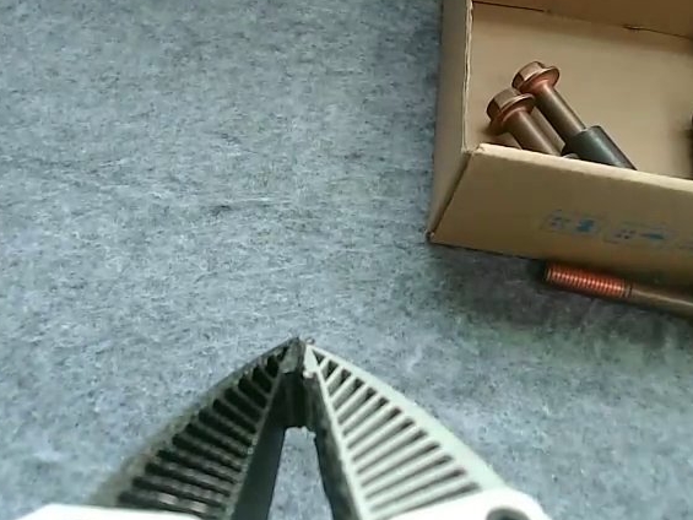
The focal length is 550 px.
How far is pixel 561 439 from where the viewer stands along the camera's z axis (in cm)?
18.0

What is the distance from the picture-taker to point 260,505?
0.097 meters

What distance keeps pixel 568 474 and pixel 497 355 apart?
0.042 meters

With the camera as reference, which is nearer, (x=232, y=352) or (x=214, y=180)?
(x=232, y=352)

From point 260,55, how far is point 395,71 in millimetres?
62

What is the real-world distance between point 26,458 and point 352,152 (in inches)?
6.25

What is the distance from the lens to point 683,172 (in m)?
0.238

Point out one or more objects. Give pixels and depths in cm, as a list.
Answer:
- bolt (631,287): 20.1 cm

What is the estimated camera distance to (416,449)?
0.307 feet

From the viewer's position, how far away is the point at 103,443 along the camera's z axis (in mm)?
168

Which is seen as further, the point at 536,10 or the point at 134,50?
the point at 536,10

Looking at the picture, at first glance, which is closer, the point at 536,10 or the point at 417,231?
the point at 417,231

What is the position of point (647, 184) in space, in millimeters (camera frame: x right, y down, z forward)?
(89, -22, 166)

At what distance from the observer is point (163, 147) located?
226 mm

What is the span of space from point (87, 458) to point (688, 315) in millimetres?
207

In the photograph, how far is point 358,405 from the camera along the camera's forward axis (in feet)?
0.357

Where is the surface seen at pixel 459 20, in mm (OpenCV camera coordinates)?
(44, -94, 221)

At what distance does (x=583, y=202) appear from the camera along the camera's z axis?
0.177m
